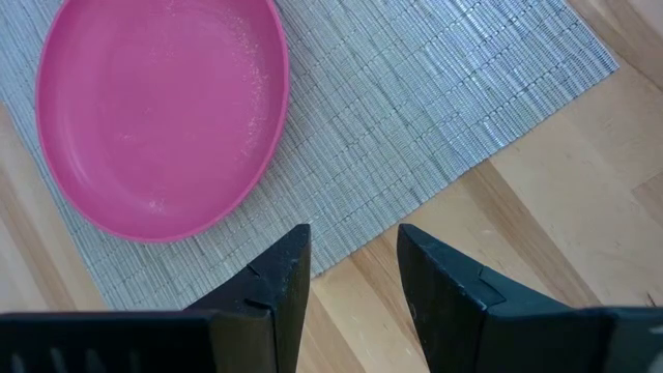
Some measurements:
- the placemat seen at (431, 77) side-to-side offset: Right: 47 millimeters
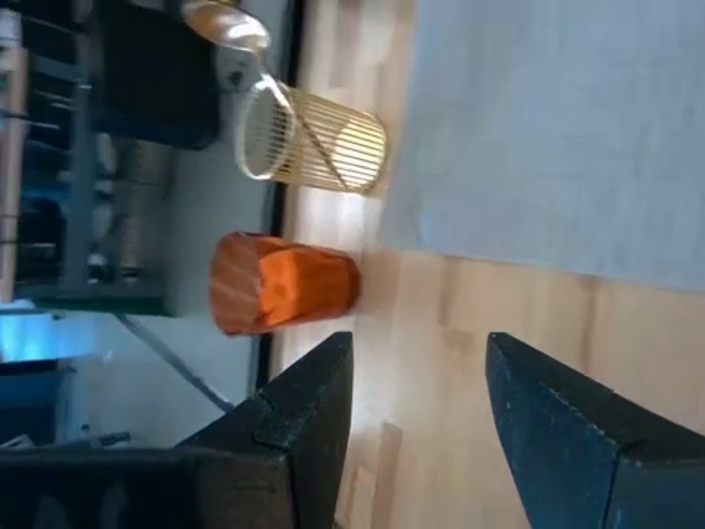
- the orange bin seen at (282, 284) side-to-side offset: Left: 87 millimeters
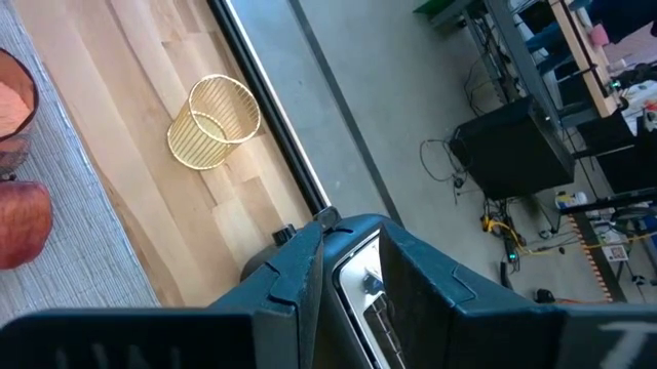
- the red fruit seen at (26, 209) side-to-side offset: Left: 260 millimeters
